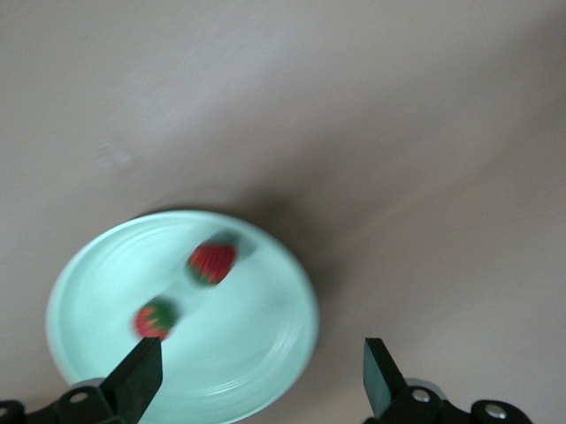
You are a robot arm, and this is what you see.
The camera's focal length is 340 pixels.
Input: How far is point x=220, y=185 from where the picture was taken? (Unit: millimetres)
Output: Roughly 262 millimetres from the viewpoint.
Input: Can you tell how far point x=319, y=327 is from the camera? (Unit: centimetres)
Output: Roughly 30.8 centimetres.
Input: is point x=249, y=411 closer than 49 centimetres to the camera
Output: yes
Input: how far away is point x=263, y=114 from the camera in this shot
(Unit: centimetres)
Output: I'd estimate 25.0 centimetres.
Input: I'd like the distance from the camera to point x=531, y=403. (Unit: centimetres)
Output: That's 36.1 centimetres.
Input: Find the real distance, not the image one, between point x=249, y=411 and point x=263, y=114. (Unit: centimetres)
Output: Best guess: 25.3 centimetres.
